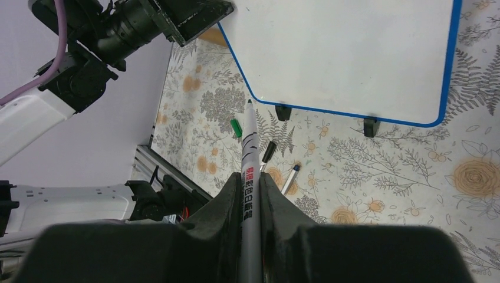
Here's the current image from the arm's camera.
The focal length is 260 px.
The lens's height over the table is 38.8 cm.
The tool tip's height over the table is 27.6 cm.
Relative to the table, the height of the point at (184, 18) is 20.6 cm.
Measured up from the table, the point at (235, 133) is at 0.0 cm.
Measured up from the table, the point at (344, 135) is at 0.0 cm.
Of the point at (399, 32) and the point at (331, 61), the point at (331, 61) is lower.
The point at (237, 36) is 12.1 cm above the table.
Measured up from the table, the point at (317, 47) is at 10.2 cm.
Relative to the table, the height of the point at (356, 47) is 10.1 cm.
